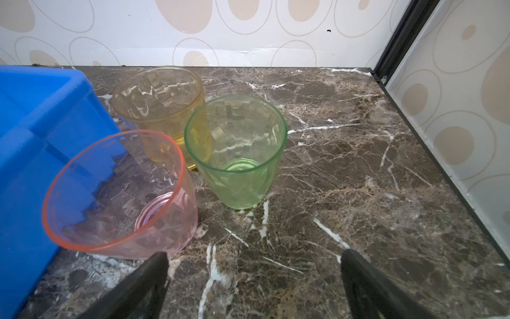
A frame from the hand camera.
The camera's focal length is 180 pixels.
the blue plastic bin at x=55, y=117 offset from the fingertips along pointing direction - 8.6 cm
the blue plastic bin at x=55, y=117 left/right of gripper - Left
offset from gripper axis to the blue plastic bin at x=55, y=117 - 16.3 cm left; 4.9 cm up
